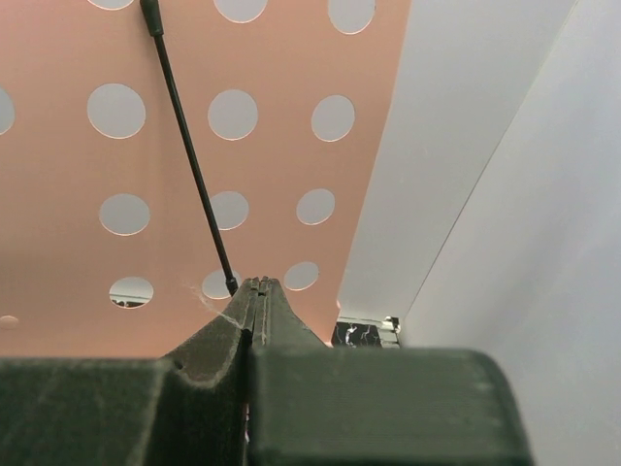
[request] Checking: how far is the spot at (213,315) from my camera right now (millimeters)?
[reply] 218 mm
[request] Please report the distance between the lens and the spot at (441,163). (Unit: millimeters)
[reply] 690 mm
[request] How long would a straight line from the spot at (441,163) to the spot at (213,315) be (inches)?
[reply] 22.1 in
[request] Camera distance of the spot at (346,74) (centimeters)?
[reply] 17.2 cm
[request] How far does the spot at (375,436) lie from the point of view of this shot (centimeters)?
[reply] 3.0 cm
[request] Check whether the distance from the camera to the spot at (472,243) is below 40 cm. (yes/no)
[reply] no
